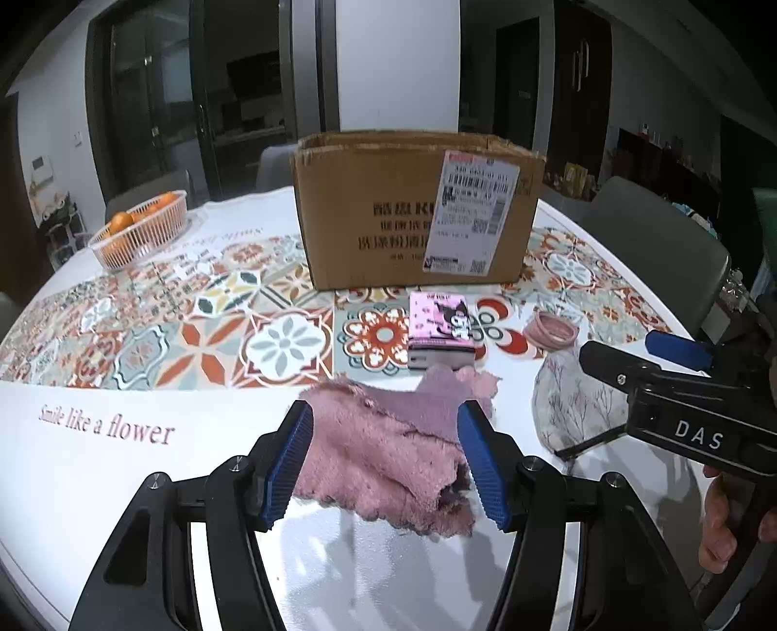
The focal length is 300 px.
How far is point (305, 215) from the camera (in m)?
0.246
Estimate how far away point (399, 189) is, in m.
0.235
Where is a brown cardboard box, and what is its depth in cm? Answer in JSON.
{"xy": [363, 187], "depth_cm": 23.2}
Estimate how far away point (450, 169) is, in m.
0.223
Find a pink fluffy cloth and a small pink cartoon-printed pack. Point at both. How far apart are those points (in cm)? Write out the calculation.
Pink fluffy cloth: at (384, 454), depth ≈ 14.7 cm
Small pink cartoon-printed pack: at (441, 336), depth ≈ 22.0 cm
Offset across the image ≈ 7.4 cm
Depth offset = 22.0 − 14.7 = 7.3 cm
Distance = √(offset across the image² + depth offset²) = √(7.4² + 7.3²) = 10.4 cm
